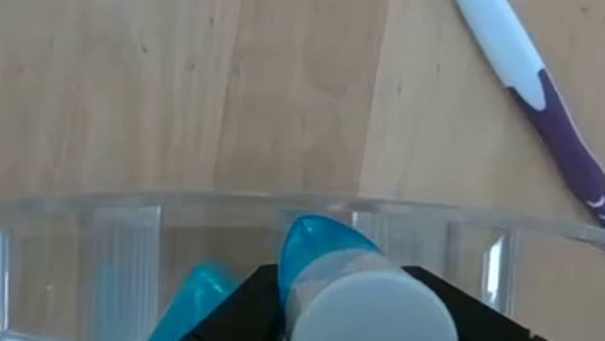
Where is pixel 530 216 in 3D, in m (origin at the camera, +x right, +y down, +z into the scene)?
(0.078, 0.016, 0.186)

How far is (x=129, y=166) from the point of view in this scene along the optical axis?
0.168m

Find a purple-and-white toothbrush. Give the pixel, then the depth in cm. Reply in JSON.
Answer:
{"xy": [555, 116], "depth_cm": 18.4}

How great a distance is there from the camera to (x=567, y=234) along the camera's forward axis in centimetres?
18.8

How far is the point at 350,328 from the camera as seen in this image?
7.2 centimetres

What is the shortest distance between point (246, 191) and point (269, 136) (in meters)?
0.019

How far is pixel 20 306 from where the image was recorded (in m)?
0.165

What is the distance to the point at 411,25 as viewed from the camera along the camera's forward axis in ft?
0.586

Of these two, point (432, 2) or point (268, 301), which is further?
point (432, 2)

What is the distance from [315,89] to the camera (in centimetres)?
17.5

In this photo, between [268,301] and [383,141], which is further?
[383,141]

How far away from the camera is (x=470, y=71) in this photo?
182mm

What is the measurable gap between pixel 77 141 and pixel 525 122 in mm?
147

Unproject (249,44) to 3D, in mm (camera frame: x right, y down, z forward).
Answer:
(-17, -40, 172)

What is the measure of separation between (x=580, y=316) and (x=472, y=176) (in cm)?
6.5

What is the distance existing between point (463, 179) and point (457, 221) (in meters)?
0.014

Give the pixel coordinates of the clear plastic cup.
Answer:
(229, 236)

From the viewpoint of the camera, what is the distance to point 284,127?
0.174m
